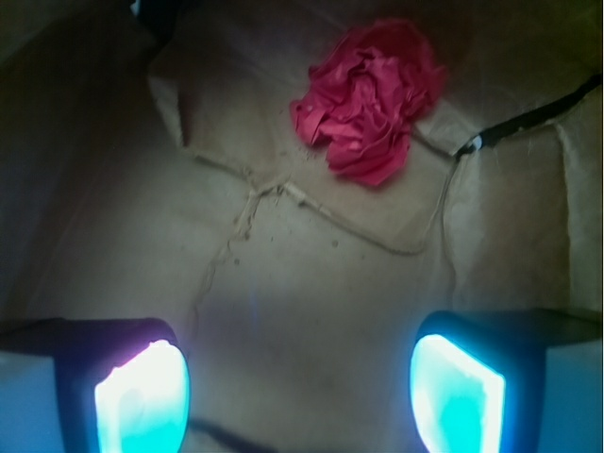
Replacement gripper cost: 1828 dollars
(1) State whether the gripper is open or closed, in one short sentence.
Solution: The gripper is open.
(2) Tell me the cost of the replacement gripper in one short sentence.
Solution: The replacement gripper costs 1828 dollars.
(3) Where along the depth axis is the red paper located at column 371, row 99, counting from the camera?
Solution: 0.122 m.
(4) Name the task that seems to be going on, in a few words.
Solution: Picking up a crumpled red object
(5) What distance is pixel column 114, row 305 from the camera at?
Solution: It's 0.133 m away.
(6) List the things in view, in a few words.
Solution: Crumpled red paper, brown creased surface, two glowing gripper fingers
